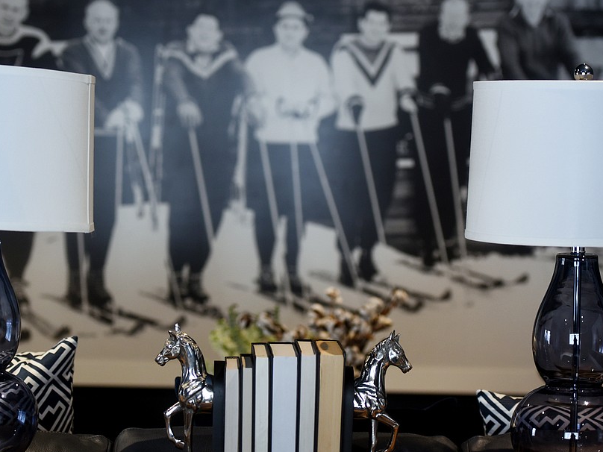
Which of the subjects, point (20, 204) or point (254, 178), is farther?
point (254, 178)

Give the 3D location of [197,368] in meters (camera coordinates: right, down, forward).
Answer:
(-0.16, 0.22, 1.45)

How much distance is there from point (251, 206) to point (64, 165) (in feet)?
9.62

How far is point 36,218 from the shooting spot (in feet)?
4.51

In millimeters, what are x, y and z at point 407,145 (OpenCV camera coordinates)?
(485, -366, 4326)

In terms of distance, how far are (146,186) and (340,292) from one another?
102cm

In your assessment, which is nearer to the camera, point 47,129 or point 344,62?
point 47,129

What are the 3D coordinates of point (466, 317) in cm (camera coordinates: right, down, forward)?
(76, 42, 436)

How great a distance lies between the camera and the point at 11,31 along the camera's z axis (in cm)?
438

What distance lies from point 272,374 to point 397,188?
2976 millimetres

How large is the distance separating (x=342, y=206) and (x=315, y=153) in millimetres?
275

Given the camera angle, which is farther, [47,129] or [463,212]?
[463,212]

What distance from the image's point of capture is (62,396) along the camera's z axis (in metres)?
1.89

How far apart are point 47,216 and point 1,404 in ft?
1.03

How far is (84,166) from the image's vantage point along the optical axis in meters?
1.44

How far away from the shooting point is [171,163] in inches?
170

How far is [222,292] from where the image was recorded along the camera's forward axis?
4.36 meters

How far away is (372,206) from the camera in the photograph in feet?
14.2

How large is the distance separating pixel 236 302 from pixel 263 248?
28 cm

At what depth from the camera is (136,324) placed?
436 centimetres

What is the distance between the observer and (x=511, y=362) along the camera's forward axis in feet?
14.3
